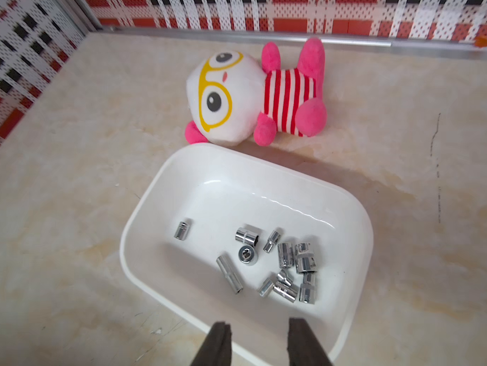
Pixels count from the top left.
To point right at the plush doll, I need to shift 1 cm to the left and 6 cm up.
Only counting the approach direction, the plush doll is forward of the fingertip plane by 26 cm.
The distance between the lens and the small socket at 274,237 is 29 cm.
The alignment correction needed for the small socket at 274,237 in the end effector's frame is 2 cm to the right and 7 cm down.
